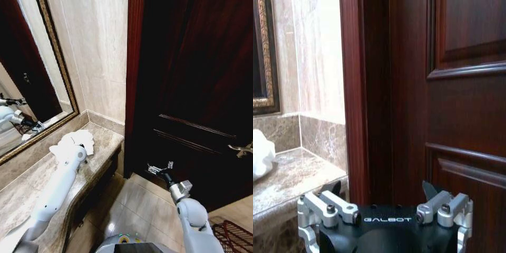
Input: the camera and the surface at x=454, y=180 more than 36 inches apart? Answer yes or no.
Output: No.
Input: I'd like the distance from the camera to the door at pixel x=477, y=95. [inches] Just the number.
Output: 14.5
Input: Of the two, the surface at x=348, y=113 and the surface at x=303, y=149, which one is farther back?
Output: surface at x=303, y=149
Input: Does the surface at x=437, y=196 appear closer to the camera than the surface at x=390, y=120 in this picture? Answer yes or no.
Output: Yes.
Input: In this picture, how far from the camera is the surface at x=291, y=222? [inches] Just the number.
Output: 16.7
